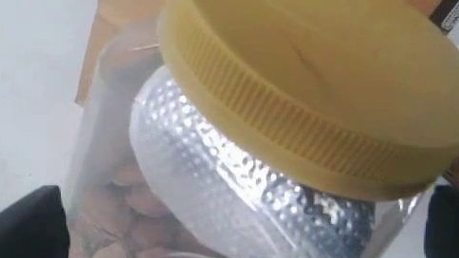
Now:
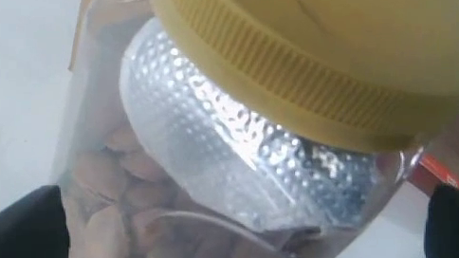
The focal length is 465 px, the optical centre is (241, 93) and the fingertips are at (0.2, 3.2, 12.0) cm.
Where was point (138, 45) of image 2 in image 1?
[149, 91]
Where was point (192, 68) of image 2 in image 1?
[200, 116]
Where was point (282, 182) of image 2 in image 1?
[284, 227]
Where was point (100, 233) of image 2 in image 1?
out of view
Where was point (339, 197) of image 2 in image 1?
[340, 243]
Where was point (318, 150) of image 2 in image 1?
[319, 196]
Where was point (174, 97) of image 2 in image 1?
[182, 142]
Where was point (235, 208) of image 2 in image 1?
[238, 251]
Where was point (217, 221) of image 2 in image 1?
out of view
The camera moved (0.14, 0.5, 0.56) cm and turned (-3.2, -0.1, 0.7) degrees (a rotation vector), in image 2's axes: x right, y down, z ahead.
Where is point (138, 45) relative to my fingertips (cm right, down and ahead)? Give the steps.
Match in image 1: (149, 91)
Lens distortion: small
Corrected for the turn = (149, 91) rotated by (3.2, 0.1, -0.7) degrees = (150, 66)
Parallax in y = 66 - 45 = 21 px
Pixels from centre = 66 - 93 = -27 px
Depth = (focal length × move down - pixels from centre × move ahead) / parallax = (465 × 0.5 - (-27) × 0.56) / 21 = (232.5 - (-15.12)) / 21 = 247.62 / 21 = 11.8 cm
Right of the camera = (x - centre x) × depth / focal length = (138 - 241) × 11.8 / 465 = -2.6 cm
Down from the camera = (y - centre y) × depth / focal length = (45 - 93) × 11.8 / 465 = -1.2 cm
Offset = (right, down, depth) - fingertips = (-2.6, -1.2, 11.8) - (0.2, 3.2, 12.0) = (-2.8, -4.4, -0.2) cm
Would the fingertips close on that exact spot? no
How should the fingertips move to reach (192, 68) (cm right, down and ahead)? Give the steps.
Match in image 1: (200, 116)
Lens distortion: small
Corrected for the turn = (200, 116) rotated by (3.2, 0.1, -0.7) degrees = (201, 91)
Parallax in y = 91 - 68 = 23 px
Pixels from centre = 91 - 93 = -2 px
Depth = (focal length × move down - pixels from centre × move ahead) / parallax = (465 × 0.5 - (-2) × 0.56) / 23 = (232.5 - (-1.12)) / 23 = 233.62 / 23 = 10.2 cm
Right of the camera = (x - centre x) × depth / focal length = (192 - 241) × 10.2 / 465 = -1.1 cm
Down from the camera = (y - centre y) × depth / focal length = (68 - 93) × 10.2 / 465 = -0.5 cm
Offset = (right, down, depth) - fingertips = (-1.1, -0.5, 10.2) - (0.2, 3.2, 12.0) = (-1.3, -3.7, -1.8) cm
Would the fingertips close on that exact spot? no
